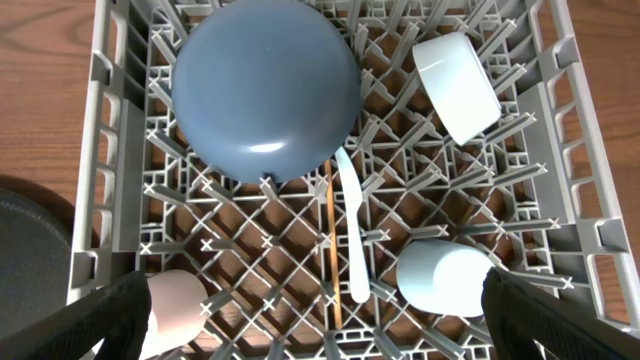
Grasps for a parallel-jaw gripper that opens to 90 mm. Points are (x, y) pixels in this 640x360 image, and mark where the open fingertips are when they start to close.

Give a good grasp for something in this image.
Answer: [[217, 261], [220, 228]]

